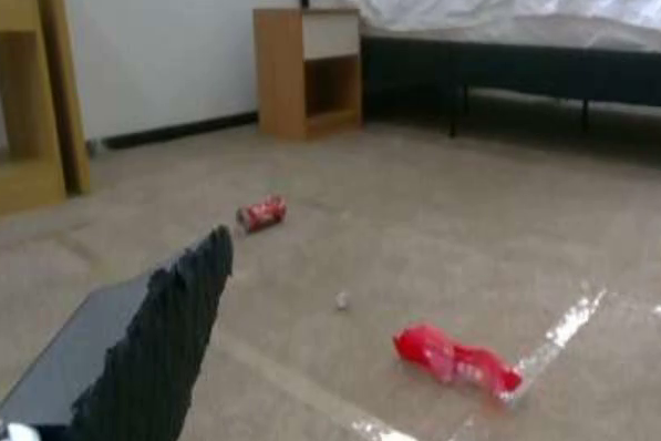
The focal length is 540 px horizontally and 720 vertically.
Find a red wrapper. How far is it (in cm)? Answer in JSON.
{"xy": [455, 361], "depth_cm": 87.6}
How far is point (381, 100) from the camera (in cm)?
310.4
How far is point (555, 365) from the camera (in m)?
0.93
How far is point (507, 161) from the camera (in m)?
2.15
